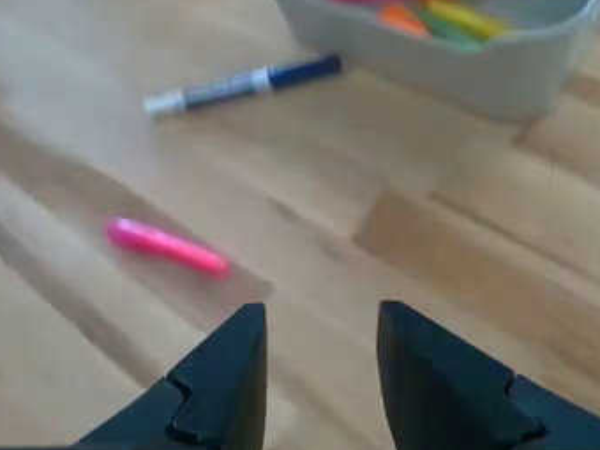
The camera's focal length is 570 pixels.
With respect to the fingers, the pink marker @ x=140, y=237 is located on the left.
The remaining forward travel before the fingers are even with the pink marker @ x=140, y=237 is 8.9 inches.
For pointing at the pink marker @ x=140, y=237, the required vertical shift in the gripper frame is down.
